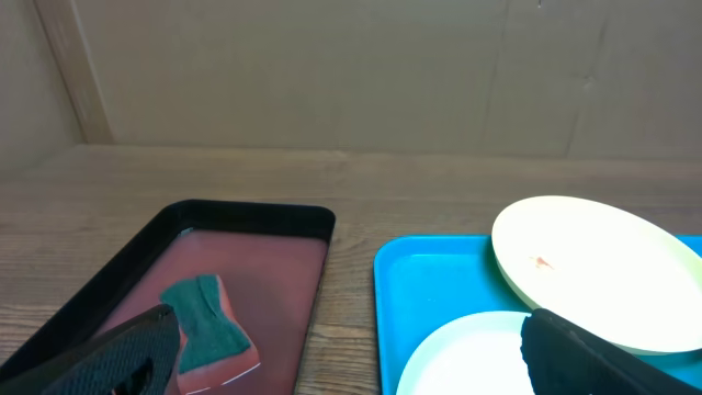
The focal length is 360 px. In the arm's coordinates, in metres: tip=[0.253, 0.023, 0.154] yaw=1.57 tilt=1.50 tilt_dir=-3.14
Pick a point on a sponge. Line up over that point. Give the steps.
Sponge: at (217, 356)
Going straight down, the gripper lands: below the image
Gap right in the image ~ -0.089 m
Gap up in the image ~ 0.088 m
Image right, in the arm's axes = (cos(yaw), sin(yaw)) = (cos(1.57), sin(1.57)) = (0.001, 1.000)
Image up, in the arm's axes = (-sin(yaw), cos(yaw)) = (-1.000, 0.001)
Move = gap right * image right + gap up * image up = -0.089 * (0.001, 1.000) + 0.088 * (-1.000, 0.001) = (-0.088, -0.089) m
Goal = tip + move = (0.253, 0.023) + (-0.088, -0.089) = (0.165, -0.066) m
Length of the move = sqrt((-0.088)**2 + (-0.089)**2) = 0.125 m
Lined up before the move (within 0.02 m)? 0.125 >= 0.02, so no
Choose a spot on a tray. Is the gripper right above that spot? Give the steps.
Tray: at (440, 281)
Going straight down, the gripper lands: below the image
Gap right in the image ~ 0.086 m
Gap up in the image ~ 0.188 m
Image right, in the arm's axes = (cos(yaw), sin(yaw)) = (cos(1.57), sin(1.57)) = (0.001, 1.000)
Image up, in the arm's axes = (-sin(yaw), cos(yaw)) = (-1.000, 0.001)
Move = gap right * image right + gap up * image up = 0.086 * (0.001, 1.000) + 0.188 * (-1.000, 0.001) = (-0.188, 0.086) m
Goal = tip + move = (0.253, 0.023) + (-0.188, 0.086) = (0.065, 0.109) m
Length of the move = sqrt((-0.188)**2 + 0.086**2) = 0.207 m
Lined up (within 0.02 m)? 0.207 >= 0.02, so no
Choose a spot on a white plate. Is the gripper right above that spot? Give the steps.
White plate: at (596, 267)
Going straight down, the gripper lands: below the image
Gap right in the image ~ 0.241 m
Gap up in the image ~ 0.203 m
Image right, in the arm's axes = (cos(yaw), sin(yaw)) = (cos(1.57), sin(1.57)) = (0.001, 1.000)
Image up, in the arm's axes = (-sin(yaw), cos(yaw)) = (-1.000, 0.001)
Move = gap right * image right + gap up * image up = 0.241 * (0.001, 1.000) + 0.203 * (-1.000, 0.001) = (-0.203, 0.241) m
Goal = tip + move = (0.253, 0.023) + (-0.203, 0.241) = (0.050, 0.264) m
Length of the move = sqrt((-0.203)**2 + 0.241**2) = 0.315 m
Lined up (within 0.02 m)? 0.315 >= 0.02, so no
